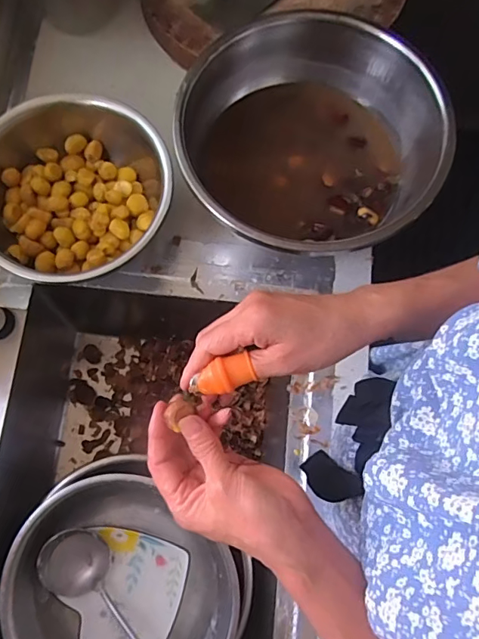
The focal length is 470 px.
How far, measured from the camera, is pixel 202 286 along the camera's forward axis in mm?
625

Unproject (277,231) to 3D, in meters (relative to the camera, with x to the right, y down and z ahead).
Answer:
(0.046, -0.110, 0.628)

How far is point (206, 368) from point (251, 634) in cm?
59.2

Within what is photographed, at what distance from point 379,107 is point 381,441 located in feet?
1.541

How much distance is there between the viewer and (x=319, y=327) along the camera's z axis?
32.7 cm

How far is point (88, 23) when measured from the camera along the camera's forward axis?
69.8cm

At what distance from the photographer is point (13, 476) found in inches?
27.83

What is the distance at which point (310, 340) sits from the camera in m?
0.327

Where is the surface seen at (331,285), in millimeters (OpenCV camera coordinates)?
(117, -42, 644)

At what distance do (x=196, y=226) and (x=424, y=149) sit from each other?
0.953ft

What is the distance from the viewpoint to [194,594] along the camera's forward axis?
0.637 metres

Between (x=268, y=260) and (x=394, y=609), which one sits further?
(x=268, y=260)

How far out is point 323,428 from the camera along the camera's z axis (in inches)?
23.04

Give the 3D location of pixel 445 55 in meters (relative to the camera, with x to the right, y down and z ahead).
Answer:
(0.507, -0.655, 1.304)

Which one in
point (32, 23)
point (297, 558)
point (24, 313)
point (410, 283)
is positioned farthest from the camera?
point (32, 23)

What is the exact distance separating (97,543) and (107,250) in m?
0.389

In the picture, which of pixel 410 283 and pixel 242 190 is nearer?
pixel 410 283

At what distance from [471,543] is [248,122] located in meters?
0.564

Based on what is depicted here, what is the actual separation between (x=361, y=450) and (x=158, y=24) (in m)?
0.638

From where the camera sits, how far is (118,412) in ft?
2.518

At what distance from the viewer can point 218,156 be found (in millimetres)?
636

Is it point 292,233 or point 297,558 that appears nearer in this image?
point 297,558

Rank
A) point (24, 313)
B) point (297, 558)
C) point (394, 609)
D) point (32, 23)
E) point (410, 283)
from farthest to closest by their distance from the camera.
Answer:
point (32, 23) → point (24, 313) → point (410, 283) → point (297, 558) → point (394, 609)
